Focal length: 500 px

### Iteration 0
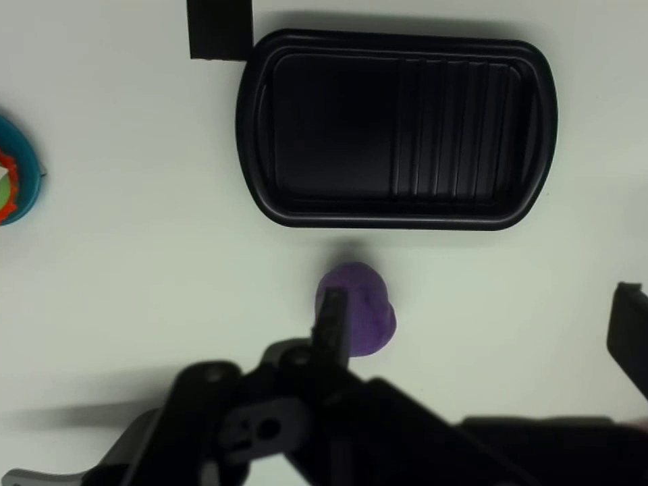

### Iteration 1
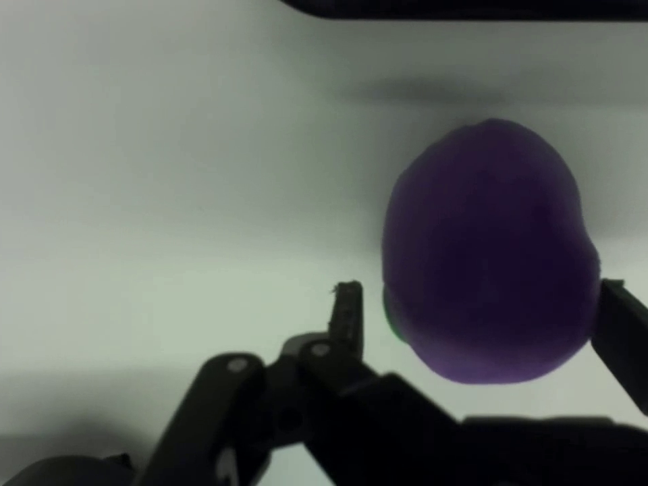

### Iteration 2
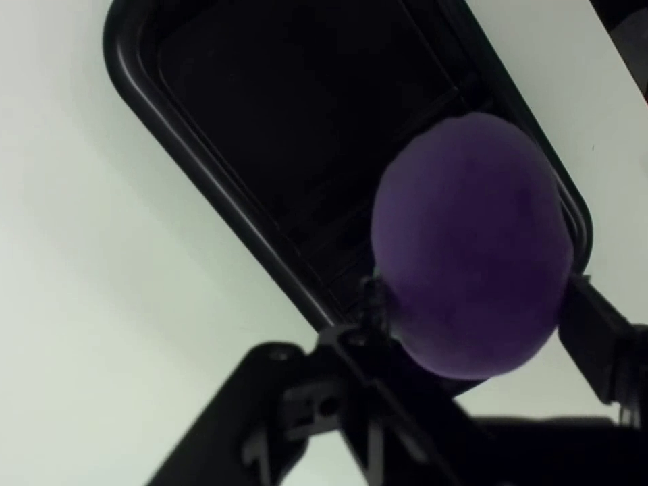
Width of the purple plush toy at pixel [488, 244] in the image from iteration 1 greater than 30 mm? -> Yes.
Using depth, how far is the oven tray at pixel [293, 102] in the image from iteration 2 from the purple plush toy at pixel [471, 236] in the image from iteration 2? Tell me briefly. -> Just about 134 mm.
